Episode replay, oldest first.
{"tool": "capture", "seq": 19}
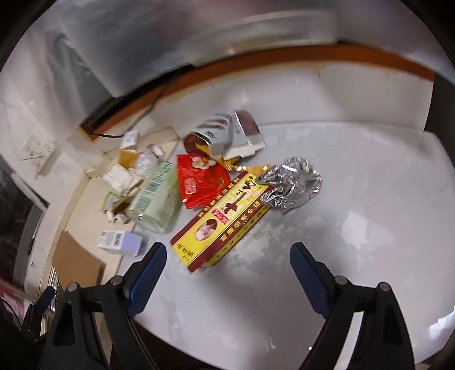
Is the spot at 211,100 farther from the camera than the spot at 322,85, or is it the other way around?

The spot at 211,100

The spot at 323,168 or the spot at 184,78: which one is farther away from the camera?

The spot at 184,78

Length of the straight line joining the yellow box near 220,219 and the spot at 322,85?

26.5 cm

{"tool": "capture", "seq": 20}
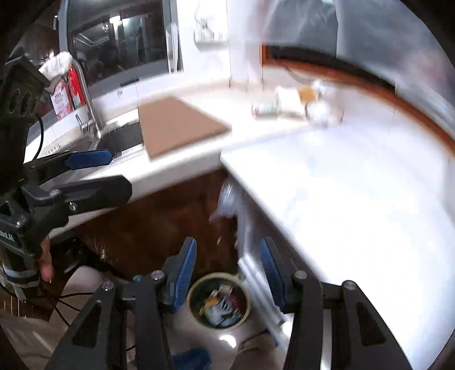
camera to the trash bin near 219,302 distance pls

66.0 cm

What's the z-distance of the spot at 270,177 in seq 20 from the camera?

23.3 cm

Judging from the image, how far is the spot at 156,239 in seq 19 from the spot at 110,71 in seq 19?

30.3 cm

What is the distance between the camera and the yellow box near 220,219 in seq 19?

20.4 cm

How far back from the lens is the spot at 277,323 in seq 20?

36.4 cm

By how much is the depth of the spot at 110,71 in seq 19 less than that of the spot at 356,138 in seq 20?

14.0 cm

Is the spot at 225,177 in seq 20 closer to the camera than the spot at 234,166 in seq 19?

No

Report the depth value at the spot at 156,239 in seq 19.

26.2 cm

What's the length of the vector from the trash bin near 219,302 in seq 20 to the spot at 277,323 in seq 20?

36.3 cm

